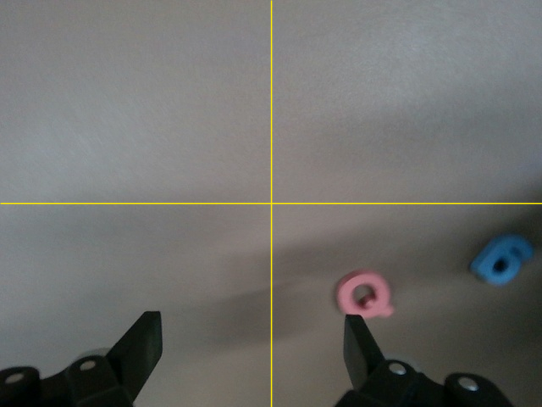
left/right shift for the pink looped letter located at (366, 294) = right by 0.073 m
